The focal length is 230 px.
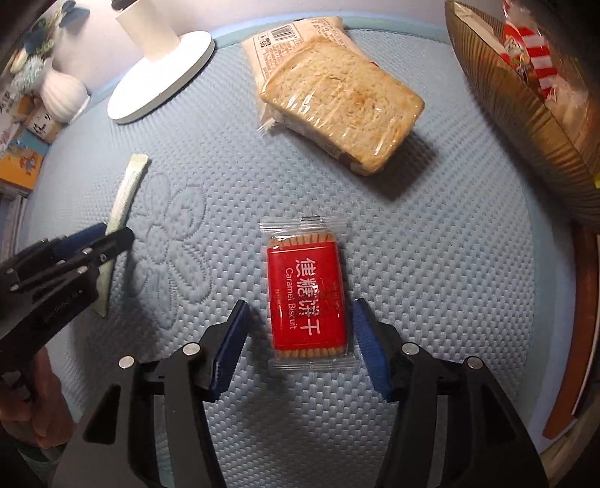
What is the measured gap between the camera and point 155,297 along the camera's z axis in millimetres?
121

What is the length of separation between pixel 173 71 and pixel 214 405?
0.889 ft

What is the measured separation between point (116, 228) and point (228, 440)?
16.7 centimetres

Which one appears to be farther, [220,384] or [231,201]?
[231,201]

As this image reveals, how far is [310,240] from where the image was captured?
0.110m

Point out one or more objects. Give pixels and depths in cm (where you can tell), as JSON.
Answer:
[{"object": "gold bowl", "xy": [525, 124]}, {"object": "red caramel biscuit pack", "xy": [306, 293], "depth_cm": 10.2}, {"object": "wrapped toast slice", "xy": [341, 101], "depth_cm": 8.9}]

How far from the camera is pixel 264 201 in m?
0.122

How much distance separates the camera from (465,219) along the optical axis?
106 millimetres

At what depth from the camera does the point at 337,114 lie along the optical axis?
90 millimetres

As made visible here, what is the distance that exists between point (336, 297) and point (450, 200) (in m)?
0.085

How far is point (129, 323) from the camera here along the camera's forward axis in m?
0.120

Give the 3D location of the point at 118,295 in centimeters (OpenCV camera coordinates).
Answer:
(-13.0, 3.4, 12.5)

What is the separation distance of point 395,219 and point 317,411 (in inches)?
4.28

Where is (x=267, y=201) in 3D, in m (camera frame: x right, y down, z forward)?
(-0.018, -0.025, 0.122)

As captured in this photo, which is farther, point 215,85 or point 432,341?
point 215,85

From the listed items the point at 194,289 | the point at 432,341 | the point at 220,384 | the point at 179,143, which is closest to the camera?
the point at 220,384

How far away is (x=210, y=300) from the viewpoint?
117 mm

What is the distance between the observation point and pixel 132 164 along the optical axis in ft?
0.474
